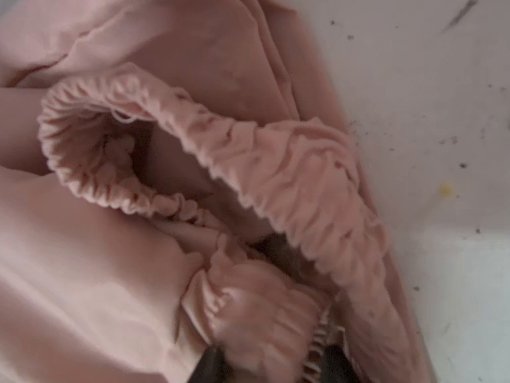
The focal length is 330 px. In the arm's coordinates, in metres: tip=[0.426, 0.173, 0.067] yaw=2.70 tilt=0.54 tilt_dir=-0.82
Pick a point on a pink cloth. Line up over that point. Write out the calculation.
Pink cloth: pixel (74, 220)
Where the gripper would land: (268, 365)
Offset right in the picture ≈ -0.070 m
Offset up in the picture ≈ 0.030 m
Picture right, in the arm's axes = (cos(yaw), sin(yaw)) = (cos(2.70), sin(2.70)) = (-0.904, 0.427)
Picture up, in the arm's axes = (-sin(yaw), cos(yaw)) = (-0.427, -0.904)
Move = offset right · picture right + offset up · picture up = -0.070 · (-0.904, 0.427) + 0.030 · (-0.427, -0.904) = (0.050, -0.057) m
Goal = tip + move = (0.426, 0.173) + (0.050, -0.057) = (0.476, 0.116) m
Length of the move = √(0.050² + (-0.057)²) = 0.076 m
Lined up before the move (within 0.02 m)? 0.076 ≥ 0.02, so no
